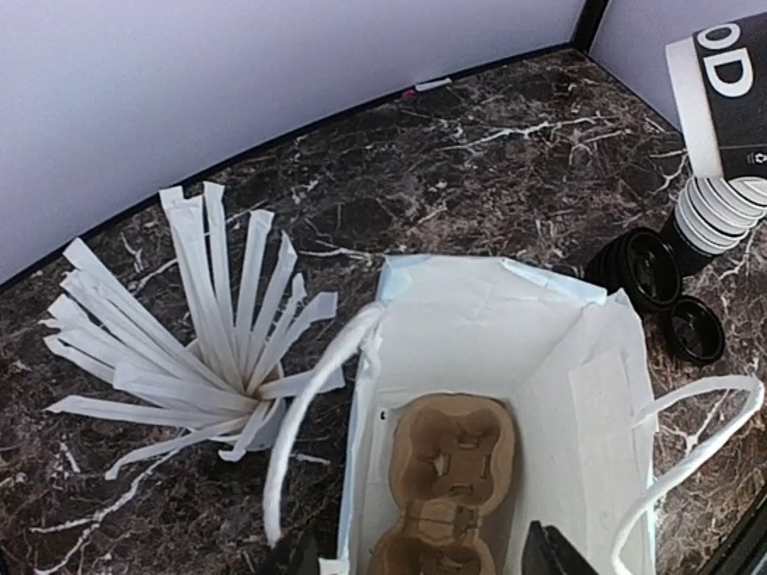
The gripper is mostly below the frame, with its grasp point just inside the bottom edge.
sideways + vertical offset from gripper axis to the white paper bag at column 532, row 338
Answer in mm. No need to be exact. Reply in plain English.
To line the gripper up with the white paper bag at column 532, row 338 in its own frame, it should move 68 millimetres right and 47 millimetres down.
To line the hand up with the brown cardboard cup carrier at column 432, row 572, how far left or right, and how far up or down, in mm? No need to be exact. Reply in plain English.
For the TCP to aim directly at the brown cardboard cup carrier at column 432, row 572, the required in-plane correction is 15 millimetres right and 270 millimetres down.
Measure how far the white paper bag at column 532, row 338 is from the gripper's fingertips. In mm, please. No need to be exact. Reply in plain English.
The straight-line distance between the gripper tips and the white paper bag at column 532, row 338 is 198 millimetres.
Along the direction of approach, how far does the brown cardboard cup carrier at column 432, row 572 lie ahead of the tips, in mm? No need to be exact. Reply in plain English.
The remaining forward travel before the fingers are even with the brown cardboard cup carrier at column 432, row 572 is 173 millimetres.
